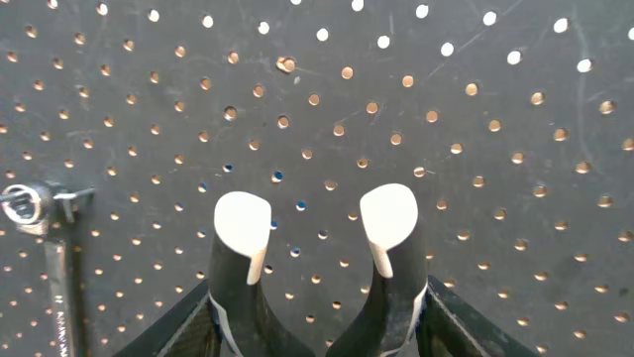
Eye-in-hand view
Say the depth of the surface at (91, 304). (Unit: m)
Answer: The camera is 0.207 metres from the surface at (91, 304).
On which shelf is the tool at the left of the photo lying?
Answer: None; it is hanging on a perforated board.
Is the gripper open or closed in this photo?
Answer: Partly open.
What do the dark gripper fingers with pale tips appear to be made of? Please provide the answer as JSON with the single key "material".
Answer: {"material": "plastic or rubber"}
